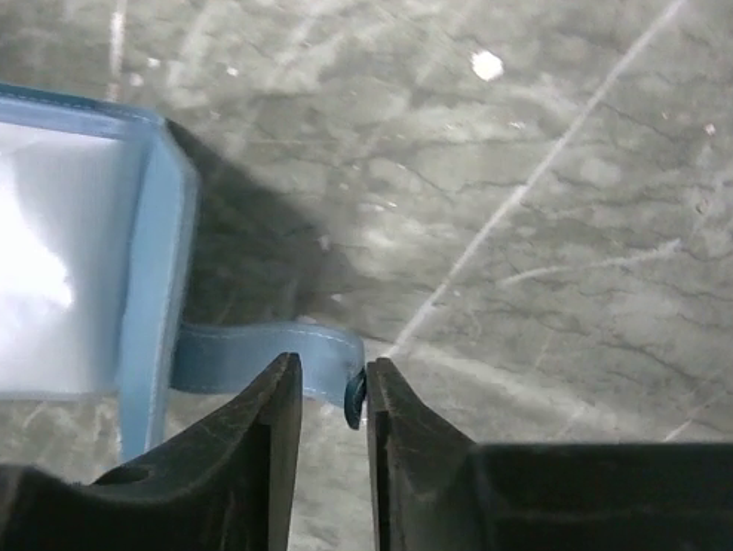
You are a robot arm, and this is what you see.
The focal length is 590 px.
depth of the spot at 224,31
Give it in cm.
17.5 cm.
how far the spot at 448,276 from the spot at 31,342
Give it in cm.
13.5 cm.
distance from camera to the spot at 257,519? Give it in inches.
3.4 in.
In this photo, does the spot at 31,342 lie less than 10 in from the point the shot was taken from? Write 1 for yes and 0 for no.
1
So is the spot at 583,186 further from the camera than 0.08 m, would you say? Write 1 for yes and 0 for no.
1
